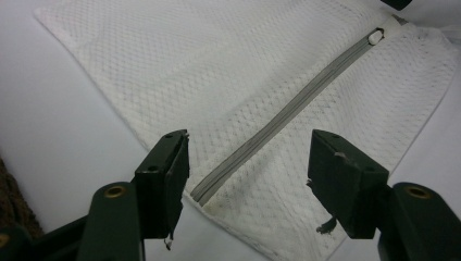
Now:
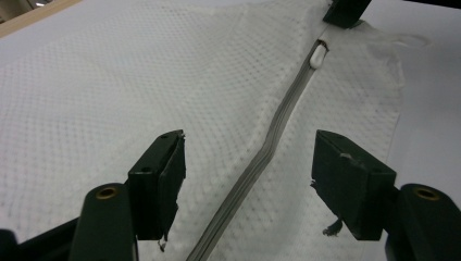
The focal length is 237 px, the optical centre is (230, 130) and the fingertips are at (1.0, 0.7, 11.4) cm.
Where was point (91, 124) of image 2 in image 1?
[172, 36]
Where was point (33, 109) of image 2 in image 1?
[124, 20]
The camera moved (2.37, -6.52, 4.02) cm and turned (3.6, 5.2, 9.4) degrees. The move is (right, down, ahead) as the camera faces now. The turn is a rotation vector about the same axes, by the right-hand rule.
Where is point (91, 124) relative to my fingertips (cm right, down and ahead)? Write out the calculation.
In image 1: (172, 36)
Lens distortion: small
With the camera's turn undone = (172, 36) rotated by (-3.6, -5.2, -9.4) degrees = (137, 63)
Shift in y = 63 - 124 = -61 px
Pixels from centre = 63 - 130 = -67 px
Depth = (focal length * move down - pixels from centre * move ahead) / shift = (237 * (-6.52) - (-67) * 4.02) / (-61) = (-1545.24 - (-269.34)) / (-61) = -1275.9 / (-61) = 20.9 cm
Right of the camera = (x - centre x) * depth / focal length = (91 - 230) * 20.9 / 237 = -12.3 cm
Down from the camera = (y - centre y) * depth / focal length = (124 - 130) * 20.9 / 237 = -0.5 cm
From the fingertips = (right, down, depth) - fingertips = (-12.3, -0.5, 20.9) - (1.0, 0.7, 11.4) = (-13.3, -1.2, 9.5) cm
Between the fingers? no
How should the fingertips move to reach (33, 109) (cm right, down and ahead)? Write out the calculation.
In image 1: (124, 20)
Lens distortion: small
With the camera's turn undone = (124, 20) rotated by (-3.6, -5.2, -9.4) degrees = (84, 53)
Shift in y = 53 - 109 = -56 px
Pixels from centre = 53 - 130 = -77 px
Depth = (focal length * move down - pixels from centre * move ahead) / shift = (237 * (-6.52) - (-77) * 4.02) / (-56) = (-1545.24 - (-309.54)) / (-56) = -1235.7 / (-56) = 22.1 cm
Right of the camera ≈ -18.7 cm
Down from the camera ≈ -2.0 cm
From the fingertips = (right, down, depth) - fingertips = (-18.7, -2.0, 22.1) - (1.0, 0.7, 11.4) = (-19.7, -2.7, 10.7) cm
Between the fingers? no
